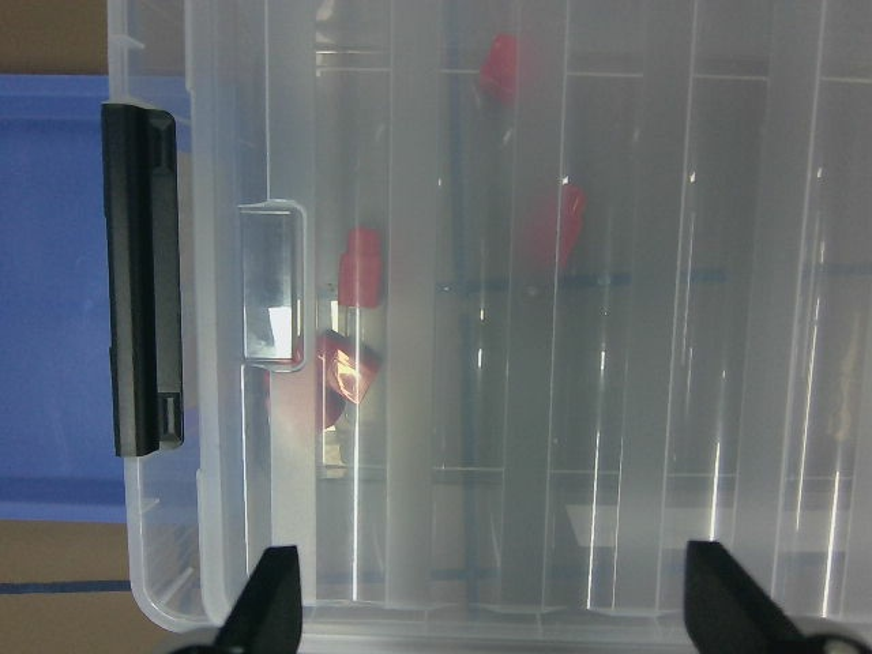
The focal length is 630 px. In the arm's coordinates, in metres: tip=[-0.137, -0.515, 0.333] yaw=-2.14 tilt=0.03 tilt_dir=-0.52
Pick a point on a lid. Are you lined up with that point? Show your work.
Lid: pixel (361, 266)
Where the gripper would land: (459, 366)
Offset right in the image: about -0.049 m
Offset up in the image: about 0.076 m
Image right, in the arm's axes = (cos(yaw), sin(yaw)) = (cos(-2.14), sin(-2.14)) = (-0.539, -0.842)
Image up, in the arm's axes = (-sin(yaw), cos(yaw)) = (0.842, -0.539)
Move = offset right * image right + offset up * image up = -0.049 * (-0.539, -0.842) + 0.076 * (0.842, -0.539) = (0.090, 0.000) m
Goal = tip + move = (-0.137, -0.515) + (0.090, 0.000) = (-0.047, -0.515) m
Length of the move = sqrt(0.090^2 + 0.000^2) = 0.090 m
Lined up (within 0.02 m)? 0.090 >= 0.02, so no
